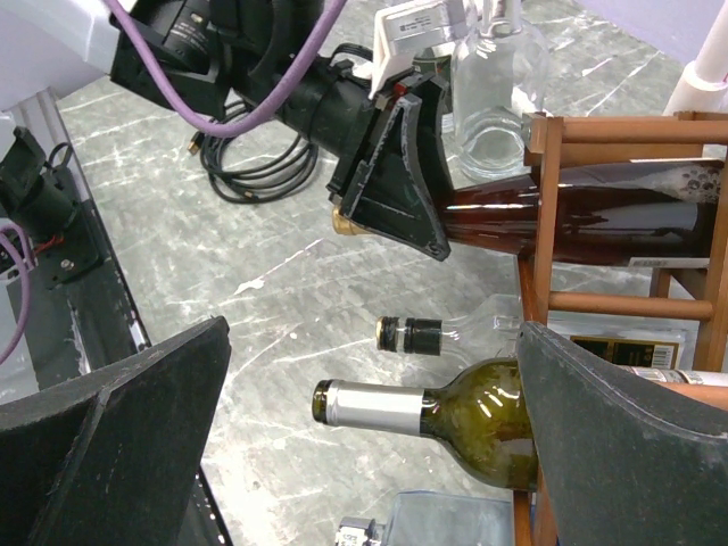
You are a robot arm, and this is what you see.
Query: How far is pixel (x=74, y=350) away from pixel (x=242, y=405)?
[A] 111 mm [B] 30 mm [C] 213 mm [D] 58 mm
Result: C
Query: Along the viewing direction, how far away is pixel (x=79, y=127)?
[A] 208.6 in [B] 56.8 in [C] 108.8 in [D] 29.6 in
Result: D
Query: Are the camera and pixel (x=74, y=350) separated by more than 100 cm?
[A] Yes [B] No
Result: B
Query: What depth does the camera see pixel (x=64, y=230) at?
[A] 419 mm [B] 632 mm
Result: B
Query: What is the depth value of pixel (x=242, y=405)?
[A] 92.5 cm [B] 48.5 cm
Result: B
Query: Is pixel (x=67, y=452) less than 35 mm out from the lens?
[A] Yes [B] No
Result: B
